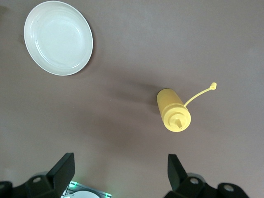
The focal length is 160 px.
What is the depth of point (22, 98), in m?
0.540
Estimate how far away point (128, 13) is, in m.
0.442
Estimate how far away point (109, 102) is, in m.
0.528
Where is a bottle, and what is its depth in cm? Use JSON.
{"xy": [173, 108], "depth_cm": 36.0}
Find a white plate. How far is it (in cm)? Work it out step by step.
Location: (58, 38)
Endpoints: (34, 61), (82, 14)
Size in pixels = sqrt((82 - 34)^2 + (61 - 14)^2) = 67 px
True size ≈ 20.0 cm
Depth = focal length * true size / size in pixels = 160 * 20.0 / 67 = 47.8 cm
